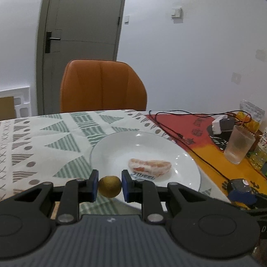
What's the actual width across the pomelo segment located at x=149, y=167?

3.0 cm

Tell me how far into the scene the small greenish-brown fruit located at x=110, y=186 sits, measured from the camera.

12.5 cm

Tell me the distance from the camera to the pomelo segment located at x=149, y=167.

26.9 cm

